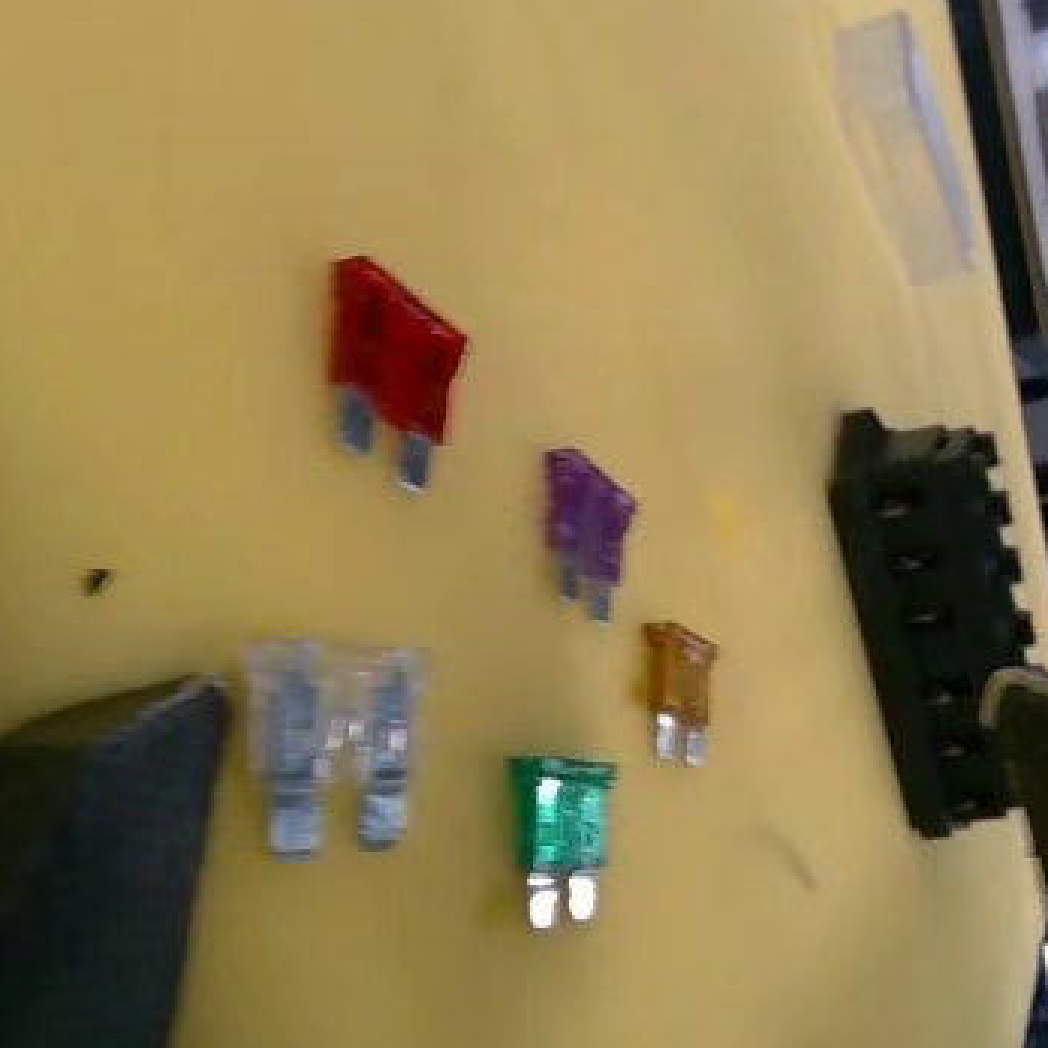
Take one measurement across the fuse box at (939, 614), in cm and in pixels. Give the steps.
True size: about 3.6 cm
Edge pixels: (863, 631), (1013, 598)
Apparent size = sqrt((1013 - 863)^2 + (631 - 598)^2) = 154 px
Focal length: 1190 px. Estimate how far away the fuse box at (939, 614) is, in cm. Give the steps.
Depth = focal length * true size / apparent size = 1190 * 3.6 / 154 = 27.8 cm
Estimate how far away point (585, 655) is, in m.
0.159
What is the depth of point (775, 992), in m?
0.195
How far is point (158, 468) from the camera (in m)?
0.099
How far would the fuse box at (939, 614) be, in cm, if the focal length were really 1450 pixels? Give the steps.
Depth = focal length * true size / apparent size = 1450 * 3.6 / 154 = 33.9 cm
